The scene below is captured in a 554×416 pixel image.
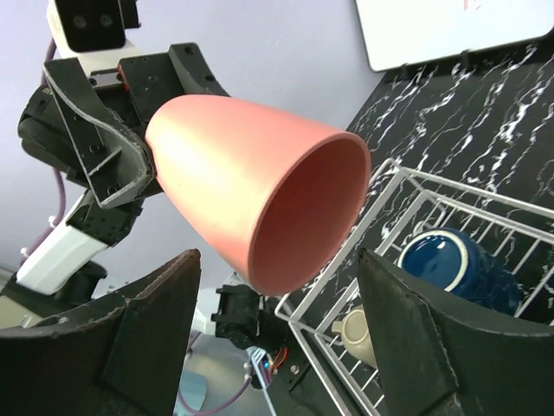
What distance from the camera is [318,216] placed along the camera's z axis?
0.174 meters

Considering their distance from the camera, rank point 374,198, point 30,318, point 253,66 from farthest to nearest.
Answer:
point 253,66 → point 374,198 → point 30,318

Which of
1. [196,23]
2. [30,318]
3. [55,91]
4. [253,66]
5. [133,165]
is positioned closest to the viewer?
[133,165]

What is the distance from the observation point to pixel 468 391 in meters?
0.062

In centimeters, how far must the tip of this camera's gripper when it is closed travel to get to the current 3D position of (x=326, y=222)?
3.7

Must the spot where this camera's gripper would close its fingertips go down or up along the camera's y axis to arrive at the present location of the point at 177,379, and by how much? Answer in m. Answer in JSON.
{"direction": "down", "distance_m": 0.039}

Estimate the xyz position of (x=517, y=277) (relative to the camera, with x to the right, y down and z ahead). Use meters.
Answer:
(0.264, 0.074, 0.374)

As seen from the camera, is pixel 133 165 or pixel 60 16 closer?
pixel 133 165

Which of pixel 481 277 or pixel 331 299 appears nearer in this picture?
pixel 481 277

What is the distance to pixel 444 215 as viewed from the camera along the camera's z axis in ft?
1.597

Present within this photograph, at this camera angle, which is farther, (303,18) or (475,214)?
(303,18)

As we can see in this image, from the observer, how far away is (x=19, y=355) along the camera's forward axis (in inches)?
1.93

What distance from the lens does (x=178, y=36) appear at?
682 millimetres

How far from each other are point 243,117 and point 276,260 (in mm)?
68

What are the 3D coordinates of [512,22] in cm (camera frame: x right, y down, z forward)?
(35.1, -28.6, 50.8)

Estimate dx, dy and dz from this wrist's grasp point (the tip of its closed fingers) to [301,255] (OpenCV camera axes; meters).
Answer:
(0.012, 0.002, 0.019)

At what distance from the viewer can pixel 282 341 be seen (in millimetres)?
589

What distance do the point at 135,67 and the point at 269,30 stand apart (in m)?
0.574

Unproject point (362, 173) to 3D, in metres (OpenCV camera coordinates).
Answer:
(0.038, -0.018, 0.156)

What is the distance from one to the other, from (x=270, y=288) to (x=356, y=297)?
0.425 metres

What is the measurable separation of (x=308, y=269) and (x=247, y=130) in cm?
7.1

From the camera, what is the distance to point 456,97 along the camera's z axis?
59.0cm

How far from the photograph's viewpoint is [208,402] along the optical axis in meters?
0.699

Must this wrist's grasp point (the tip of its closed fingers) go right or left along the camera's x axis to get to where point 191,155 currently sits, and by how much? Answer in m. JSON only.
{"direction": "left", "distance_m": 0.037}

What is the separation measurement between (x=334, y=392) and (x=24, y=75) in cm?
74.1

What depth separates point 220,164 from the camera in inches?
5.35

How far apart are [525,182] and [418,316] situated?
441 millimetres
